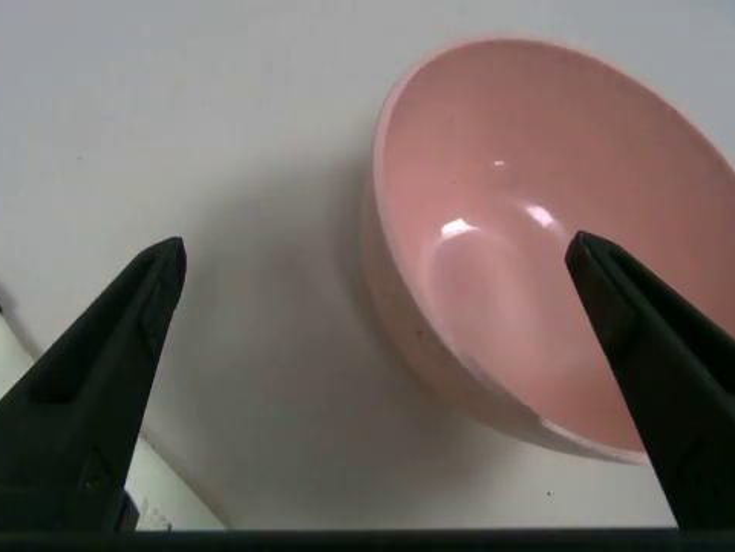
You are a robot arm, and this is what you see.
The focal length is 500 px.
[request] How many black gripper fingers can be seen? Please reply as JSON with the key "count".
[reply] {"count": 2}
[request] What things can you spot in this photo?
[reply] A pink bowl, black gripper fingers, a white object partly in view, and a pale surface
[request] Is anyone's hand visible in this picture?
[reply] No, there is no hand in view.
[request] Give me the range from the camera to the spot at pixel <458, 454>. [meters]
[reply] 0.196m
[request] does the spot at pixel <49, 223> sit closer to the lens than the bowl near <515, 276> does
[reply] Yes
